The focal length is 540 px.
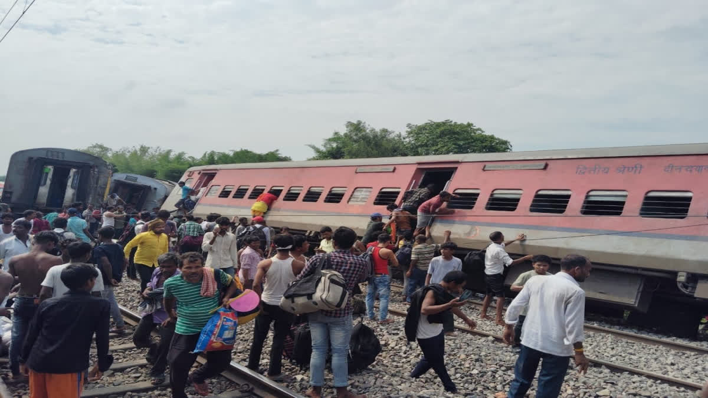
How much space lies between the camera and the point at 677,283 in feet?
28.8

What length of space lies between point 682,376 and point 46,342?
22.7ft

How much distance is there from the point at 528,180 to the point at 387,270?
4.12 meters

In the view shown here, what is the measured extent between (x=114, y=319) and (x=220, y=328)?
348 cm

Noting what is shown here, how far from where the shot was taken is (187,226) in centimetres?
999

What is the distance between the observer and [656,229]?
8.96 meters

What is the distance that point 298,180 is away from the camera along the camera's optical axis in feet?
54.3

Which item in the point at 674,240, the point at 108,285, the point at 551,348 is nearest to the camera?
the point at 551,348

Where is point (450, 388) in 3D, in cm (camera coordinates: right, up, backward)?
(101, -198, -567)

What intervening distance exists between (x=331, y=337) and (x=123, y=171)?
149 ft

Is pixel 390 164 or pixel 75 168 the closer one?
pixel 390 164

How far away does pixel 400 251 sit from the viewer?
10.2 meters

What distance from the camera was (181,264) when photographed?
201 inches

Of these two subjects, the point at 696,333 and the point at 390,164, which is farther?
the point at 390,164

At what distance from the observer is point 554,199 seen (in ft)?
34.4

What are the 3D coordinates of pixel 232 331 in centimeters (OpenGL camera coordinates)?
(-114, -125, -512)

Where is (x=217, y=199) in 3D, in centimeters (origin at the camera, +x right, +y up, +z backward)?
(-489, 0, -1945)

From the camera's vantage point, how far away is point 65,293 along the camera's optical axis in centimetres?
428

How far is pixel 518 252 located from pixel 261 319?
605 centimetres

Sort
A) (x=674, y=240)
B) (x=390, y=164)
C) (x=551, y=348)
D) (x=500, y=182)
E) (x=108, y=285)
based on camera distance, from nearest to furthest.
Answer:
(x=551, y=348), (x=108, y=285), (x=674, y=240), (x=500, y=182), (x=390, y=164)

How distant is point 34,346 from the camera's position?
4230 mm

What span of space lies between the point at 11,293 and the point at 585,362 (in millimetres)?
6075

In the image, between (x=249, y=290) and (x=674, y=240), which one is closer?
(x=249, y=290)
